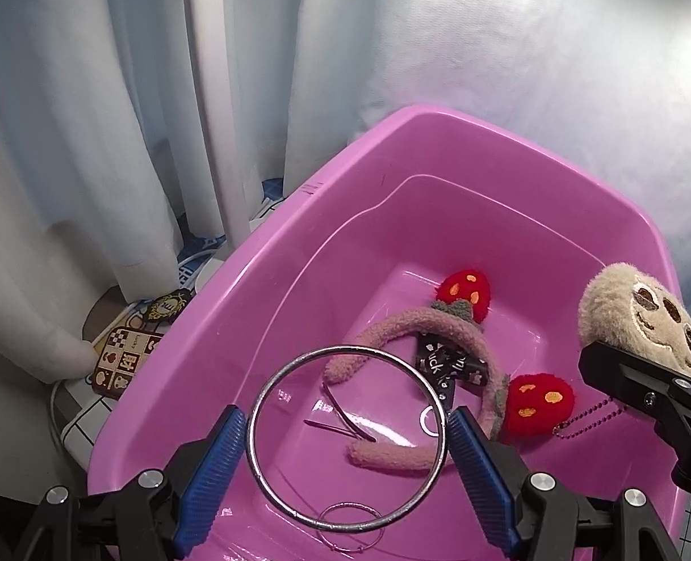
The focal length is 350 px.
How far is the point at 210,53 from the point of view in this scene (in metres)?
0.186

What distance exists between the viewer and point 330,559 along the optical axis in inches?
8.12

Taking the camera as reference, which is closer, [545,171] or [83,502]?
[83,502]

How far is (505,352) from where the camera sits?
330 millimetres

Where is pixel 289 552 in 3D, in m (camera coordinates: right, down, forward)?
(-0.045, 0.210, 0.208)

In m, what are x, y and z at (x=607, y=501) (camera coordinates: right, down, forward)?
(0.068, 0.054, 0.056)

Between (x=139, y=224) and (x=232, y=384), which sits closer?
(x=232, y=384)

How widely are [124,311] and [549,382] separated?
0.435 metres

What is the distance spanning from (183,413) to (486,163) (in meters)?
0.286

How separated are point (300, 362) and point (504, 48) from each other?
0.264 meters

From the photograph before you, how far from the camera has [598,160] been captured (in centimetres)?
25.7

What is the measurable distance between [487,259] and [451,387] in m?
0.134

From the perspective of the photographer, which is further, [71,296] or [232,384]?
[71,296]

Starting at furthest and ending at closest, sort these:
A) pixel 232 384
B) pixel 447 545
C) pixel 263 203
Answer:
pixel 263 203 → pixel 447 545 → pixel 232 384

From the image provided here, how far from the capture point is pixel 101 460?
0.291 ft

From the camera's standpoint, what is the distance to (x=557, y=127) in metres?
0.259

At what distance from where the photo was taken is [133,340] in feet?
1.014

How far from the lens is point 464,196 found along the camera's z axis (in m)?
0.303

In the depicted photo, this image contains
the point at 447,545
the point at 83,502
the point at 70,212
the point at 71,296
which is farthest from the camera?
the point at 71,296

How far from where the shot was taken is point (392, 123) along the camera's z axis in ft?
0.775

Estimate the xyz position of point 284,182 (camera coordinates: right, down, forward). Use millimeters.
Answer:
(-78, -128, 435)

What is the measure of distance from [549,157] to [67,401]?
0.517 m

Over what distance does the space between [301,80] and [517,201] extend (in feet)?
0.770
